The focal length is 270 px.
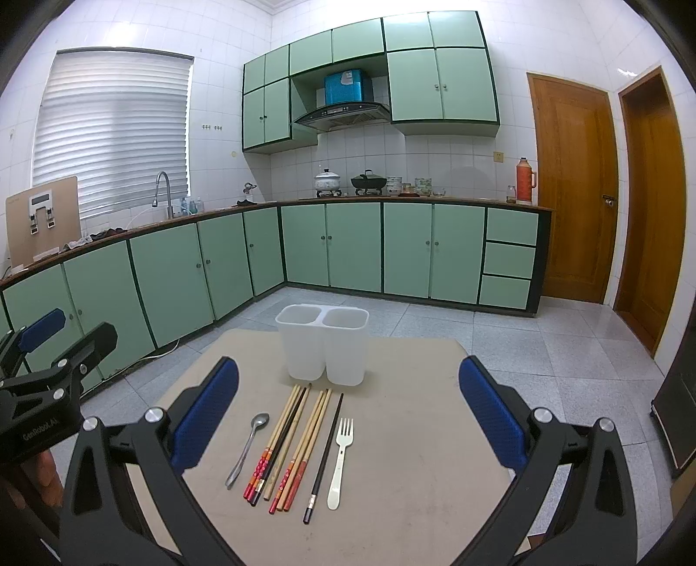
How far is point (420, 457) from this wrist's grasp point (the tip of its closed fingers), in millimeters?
270

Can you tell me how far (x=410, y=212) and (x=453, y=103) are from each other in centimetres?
86.7

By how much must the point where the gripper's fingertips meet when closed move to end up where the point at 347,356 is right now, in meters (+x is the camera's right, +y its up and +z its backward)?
(-0.004, -0.078, -0.291)

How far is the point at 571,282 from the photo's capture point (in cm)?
177.9

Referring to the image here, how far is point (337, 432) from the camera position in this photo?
0.349m

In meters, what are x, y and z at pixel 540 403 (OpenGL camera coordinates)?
(0.850, -0.528, -0.875)

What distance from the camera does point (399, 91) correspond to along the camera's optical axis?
1.536m

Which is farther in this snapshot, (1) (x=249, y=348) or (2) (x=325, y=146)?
(2) (x=325, y=146)

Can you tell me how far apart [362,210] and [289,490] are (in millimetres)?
1834

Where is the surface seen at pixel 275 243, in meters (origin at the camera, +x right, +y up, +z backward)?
(-0.645, 0.358, -2.231)

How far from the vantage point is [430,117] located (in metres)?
1.531

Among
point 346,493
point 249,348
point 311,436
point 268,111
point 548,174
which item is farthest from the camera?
point 268,111

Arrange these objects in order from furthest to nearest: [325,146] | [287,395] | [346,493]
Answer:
[325,146], [287,395], [346,493]

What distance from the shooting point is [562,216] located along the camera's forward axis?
166.1 centimetres

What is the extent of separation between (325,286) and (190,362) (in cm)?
127.7

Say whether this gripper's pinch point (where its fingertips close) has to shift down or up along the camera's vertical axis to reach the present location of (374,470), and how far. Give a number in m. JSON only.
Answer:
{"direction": "down", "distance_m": 0.200}

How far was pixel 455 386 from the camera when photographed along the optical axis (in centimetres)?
42.1

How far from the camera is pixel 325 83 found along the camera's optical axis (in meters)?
1.869

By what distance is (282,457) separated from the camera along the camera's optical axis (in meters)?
0.295

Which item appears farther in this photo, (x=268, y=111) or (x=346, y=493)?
(x=268, y=111)

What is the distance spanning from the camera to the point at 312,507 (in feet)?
0.749

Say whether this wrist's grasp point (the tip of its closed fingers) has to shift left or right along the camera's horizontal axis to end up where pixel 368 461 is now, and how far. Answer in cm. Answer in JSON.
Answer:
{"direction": "right", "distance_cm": 2.3}

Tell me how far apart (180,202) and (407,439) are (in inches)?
88.86

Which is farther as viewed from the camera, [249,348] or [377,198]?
[377,198]

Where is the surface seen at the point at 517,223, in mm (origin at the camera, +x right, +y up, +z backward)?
(1081, 396, -1443)

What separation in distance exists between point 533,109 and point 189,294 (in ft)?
9.665

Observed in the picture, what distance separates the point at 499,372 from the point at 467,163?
164.8cm
